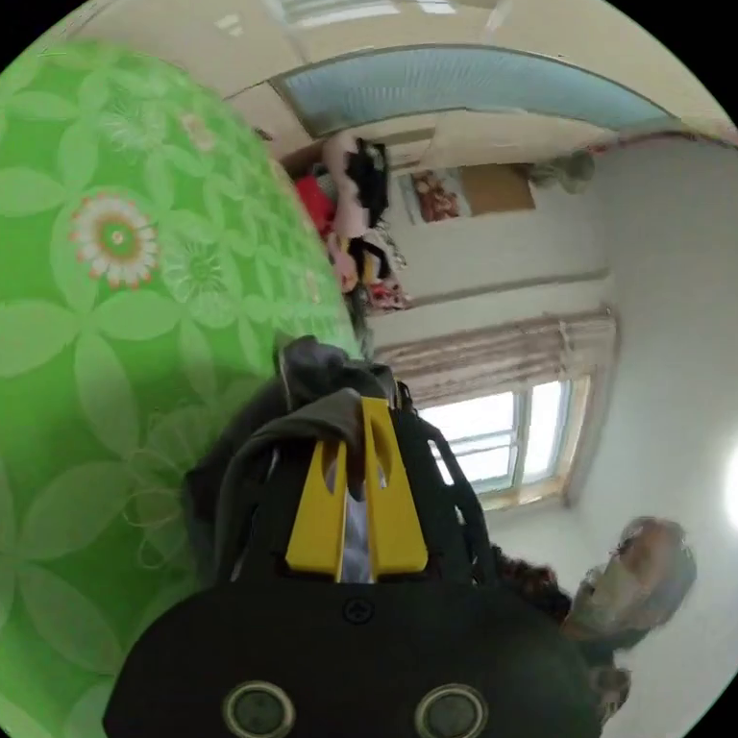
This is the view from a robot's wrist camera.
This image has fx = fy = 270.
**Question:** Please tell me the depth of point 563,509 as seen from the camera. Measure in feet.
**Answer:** Roughly 9 ft.

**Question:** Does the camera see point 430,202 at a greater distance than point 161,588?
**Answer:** Yep.

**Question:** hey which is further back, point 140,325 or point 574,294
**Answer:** Point 574,294.

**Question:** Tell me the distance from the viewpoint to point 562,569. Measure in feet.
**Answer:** Roughly 7 ft.

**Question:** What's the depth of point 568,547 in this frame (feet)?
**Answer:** Roughly 7 ft.

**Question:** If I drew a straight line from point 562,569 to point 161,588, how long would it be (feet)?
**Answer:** Roughly 12 ft.

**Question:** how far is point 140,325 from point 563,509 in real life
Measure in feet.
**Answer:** Roughly 14 ft.

